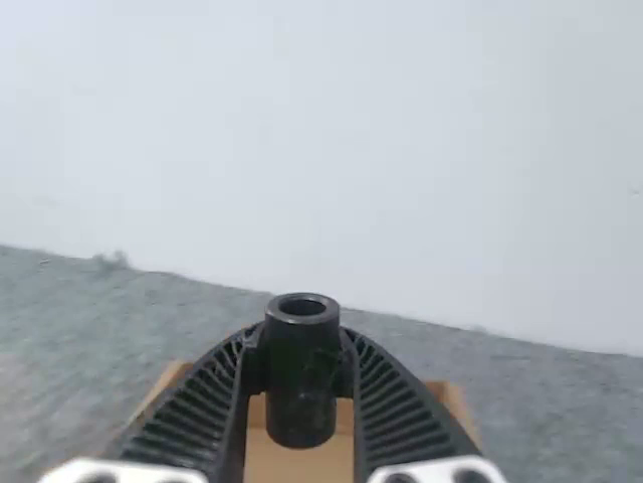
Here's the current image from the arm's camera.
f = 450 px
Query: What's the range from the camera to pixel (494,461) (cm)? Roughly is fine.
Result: Pixel (494,461) sits about 26 cm away.
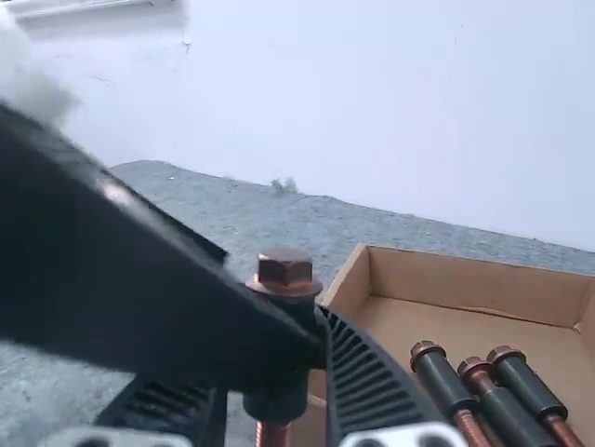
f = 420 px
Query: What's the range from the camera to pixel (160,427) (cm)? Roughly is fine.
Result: Pixel (160,427) sits about 8 cm away.
